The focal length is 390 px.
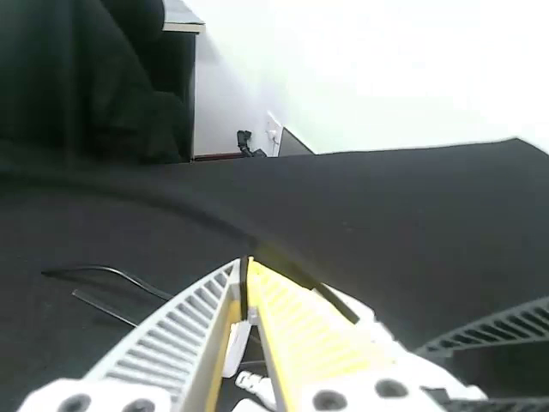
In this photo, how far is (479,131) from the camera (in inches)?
29.73

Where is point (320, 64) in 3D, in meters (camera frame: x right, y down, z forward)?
(0.165, -0.408, 1.161)

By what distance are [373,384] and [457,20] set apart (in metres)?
0.85

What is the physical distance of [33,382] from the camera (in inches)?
9.45

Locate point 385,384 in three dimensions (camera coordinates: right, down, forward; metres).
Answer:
(0.023, 0.035, 0.076)

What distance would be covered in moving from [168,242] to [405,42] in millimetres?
752

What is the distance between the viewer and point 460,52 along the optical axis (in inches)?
29.79

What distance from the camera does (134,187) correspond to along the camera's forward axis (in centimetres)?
44.3

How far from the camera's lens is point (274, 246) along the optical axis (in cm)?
38.4

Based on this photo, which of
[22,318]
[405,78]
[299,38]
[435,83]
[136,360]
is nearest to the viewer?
[136,360]

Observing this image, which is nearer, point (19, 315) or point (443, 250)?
point (19, 315)

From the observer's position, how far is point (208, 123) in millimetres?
1621

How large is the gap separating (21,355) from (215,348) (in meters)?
0.22

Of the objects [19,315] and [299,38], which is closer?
[19,315]

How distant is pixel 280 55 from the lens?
4.423ft

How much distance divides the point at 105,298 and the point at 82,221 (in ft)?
0.35

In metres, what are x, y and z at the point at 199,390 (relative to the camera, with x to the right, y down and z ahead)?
(-0.014, 0.040, 0.083)

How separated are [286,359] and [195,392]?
0.02m

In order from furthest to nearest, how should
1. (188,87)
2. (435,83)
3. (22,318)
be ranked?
(188,87)
(435,83)
(22,318)

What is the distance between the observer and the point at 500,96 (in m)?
0.70

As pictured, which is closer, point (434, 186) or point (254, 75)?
point (434, 186)

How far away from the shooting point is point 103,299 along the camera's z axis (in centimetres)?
30.1

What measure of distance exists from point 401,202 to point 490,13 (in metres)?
0.45
